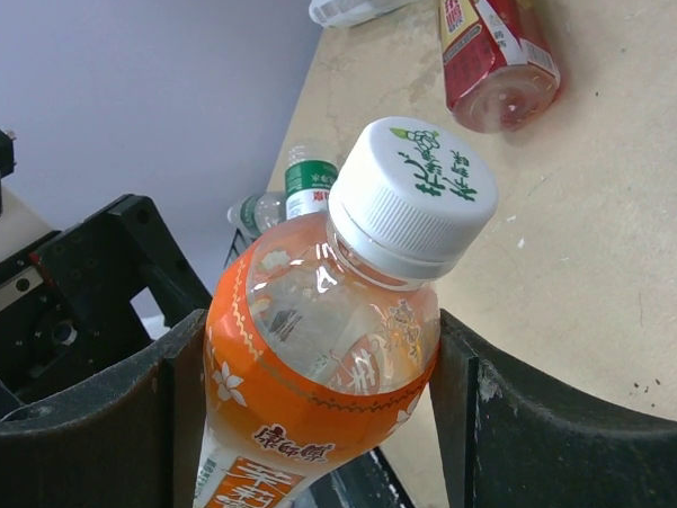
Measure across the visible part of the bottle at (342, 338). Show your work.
Physical size ≈ 5.5 cm
Edges: (218, 289), (429, 372)
Size in the image = √((429 − 218)² + (372 − 289)²) = 227 px
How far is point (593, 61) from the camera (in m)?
0.32
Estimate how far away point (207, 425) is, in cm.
12.8
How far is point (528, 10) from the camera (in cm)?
34.2
